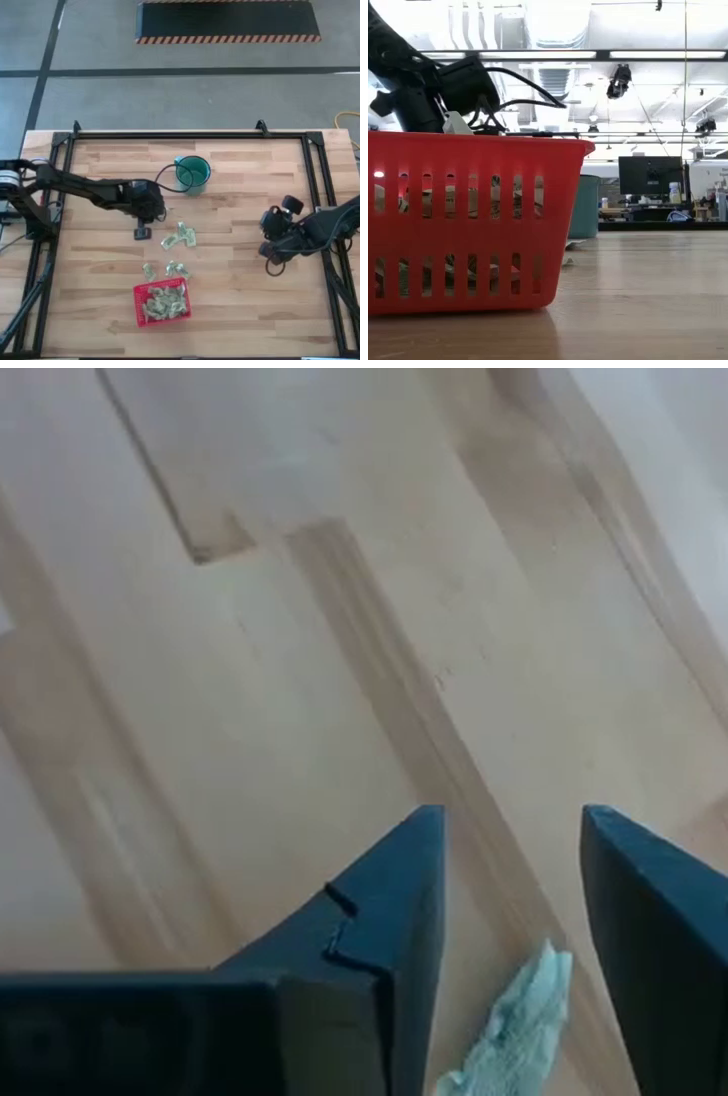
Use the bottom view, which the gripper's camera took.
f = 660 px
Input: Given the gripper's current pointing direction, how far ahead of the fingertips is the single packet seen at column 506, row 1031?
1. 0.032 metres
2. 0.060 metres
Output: 1
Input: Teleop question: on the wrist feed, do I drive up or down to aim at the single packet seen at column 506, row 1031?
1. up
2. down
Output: 2
